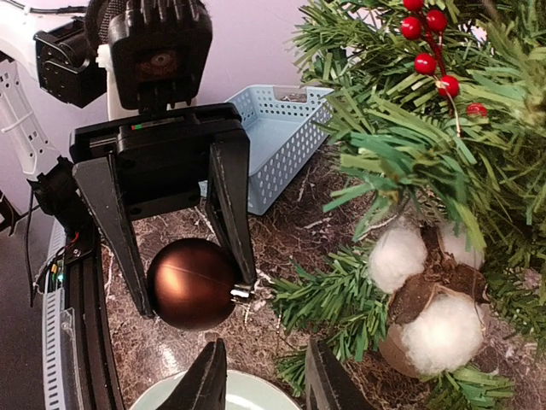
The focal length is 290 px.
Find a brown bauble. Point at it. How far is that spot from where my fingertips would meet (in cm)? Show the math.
Where the fingertips would meet: at (266, 353), depth ~ 9.4 cm
Brown bauble: at (193, 284), depth ~ 12.6 cm
Ahead = object depth - fingertip depth = 12.6 - 9.4 = 3.2 cm
Right of the fingertips ~ -3.3 cm
Down from the fingertips ~ -1.7 cm
Total distance = sqrt(ahead**2 + right**2 + down**2) = sqrt(3.2**2 + (-3.3)**2 + (-1.7)**2) = 4.9 cm
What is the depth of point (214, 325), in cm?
13.2
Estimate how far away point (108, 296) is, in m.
0.363
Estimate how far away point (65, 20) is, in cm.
19.6
